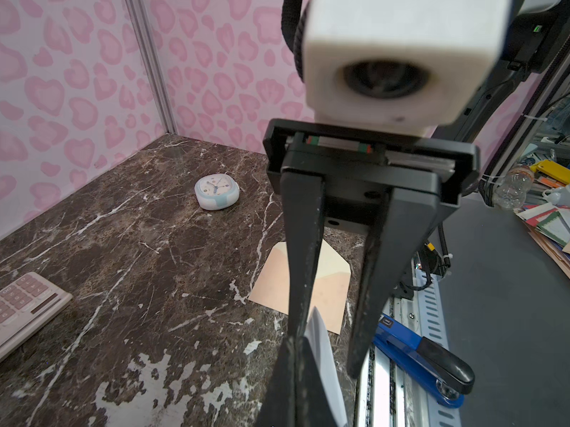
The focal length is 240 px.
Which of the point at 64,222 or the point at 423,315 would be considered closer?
the point at 423,315

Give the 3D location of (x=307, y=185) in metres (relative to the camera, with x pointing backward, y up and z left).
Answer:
(-0.106, 0.012, -0.010)

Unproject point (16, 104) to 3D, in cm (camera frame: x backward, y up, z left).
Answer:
(-50.0, 20.6, 53.9)

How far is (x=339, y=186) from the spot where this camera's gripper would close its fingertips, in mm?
69

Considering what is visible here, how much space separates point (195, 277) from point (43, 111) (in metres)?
0.494

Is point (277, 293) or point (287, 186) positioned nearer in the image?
point (287, 186)

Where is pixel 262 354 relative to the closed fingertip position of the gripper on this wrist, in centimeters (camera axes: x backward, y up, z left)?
(-26.0, -14.3, 3.5)

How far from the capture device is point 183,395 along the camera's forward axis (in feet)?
1.043

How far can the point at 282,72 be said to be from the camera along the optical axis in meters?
0.666

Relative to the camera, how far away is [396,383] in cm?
33.1

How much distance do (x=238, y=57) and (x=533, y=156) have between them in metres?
1.004

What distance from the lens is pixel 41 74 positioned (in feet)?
1.730

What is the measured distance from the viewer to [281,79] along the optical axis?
2.225ft

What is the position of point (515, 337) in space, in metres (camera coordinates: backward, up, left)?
(-0.373, -0.187, -0.373)

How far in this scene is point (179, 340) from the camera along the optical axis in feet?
1.201

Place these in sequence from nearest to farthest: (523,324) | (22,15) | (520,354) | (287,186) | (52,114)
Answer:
(287,186) < (520,354) < (523,324) < (22,15) < (52,114)

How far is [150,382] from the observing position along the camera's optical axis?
1.075 ft

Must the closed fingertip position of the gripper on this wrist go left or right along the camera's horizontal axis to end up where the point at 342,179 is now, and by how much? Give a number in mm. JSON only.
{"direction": "right", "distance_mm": 23}

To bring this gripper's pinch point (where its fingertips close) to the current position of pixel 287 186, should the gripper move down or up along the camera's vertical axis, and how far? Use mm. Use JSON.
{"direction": "up", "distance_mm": 62}

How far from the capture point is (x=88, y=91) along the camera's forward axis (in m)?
0.617

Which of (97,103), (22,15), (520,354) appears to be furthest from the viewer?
(97,103)

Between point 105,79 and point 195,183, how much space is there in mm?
351

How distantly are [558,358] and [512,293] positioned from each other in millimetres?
104

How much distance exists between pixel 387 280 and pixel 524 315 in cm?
49.9

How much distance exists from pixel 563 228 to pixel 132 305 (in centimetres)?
88.7

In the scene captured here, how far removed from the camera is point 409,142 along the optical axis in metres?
0.106
